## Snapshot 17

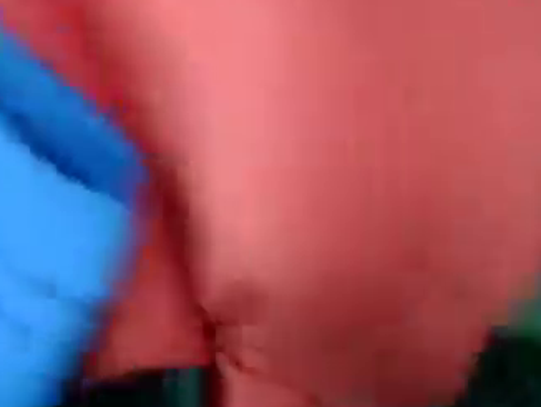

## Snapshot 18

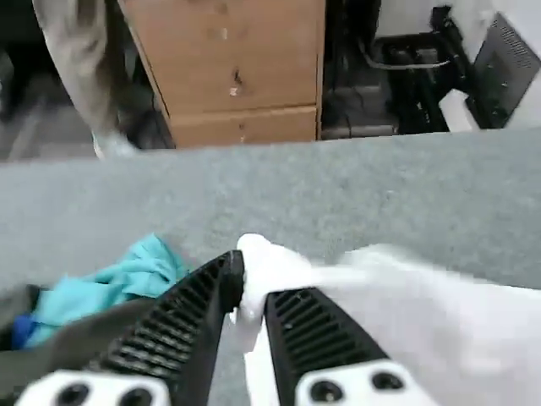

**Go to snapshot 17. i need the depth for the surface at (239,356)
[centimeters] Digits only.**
11.2

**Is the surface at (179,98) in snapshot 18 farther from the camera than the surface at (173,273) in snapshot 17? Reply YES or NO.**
YES

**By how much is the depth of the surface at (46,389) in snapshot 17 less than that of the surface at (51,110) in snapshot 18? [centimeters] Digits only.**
156.1

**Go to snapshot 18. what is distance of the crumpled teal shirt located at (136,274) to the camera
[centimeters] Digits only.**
39.2

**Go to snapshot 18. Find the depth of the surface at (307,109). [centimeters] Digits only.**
103.5

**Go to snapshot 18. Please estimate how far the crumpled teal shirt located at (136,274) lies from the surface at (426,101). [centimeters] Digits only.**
106.5

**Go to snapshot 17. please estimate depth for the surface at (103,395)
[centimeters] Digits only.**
11.1

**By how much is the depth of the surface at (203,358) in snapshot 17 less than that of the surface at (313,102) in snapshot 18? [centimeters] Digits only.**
91.2

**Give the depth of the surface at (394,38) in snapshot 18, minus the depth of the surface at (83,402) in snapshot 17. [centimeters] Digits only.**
117.5

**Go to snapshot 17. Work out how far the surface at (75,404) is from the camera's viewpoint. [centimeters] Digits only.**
10.9

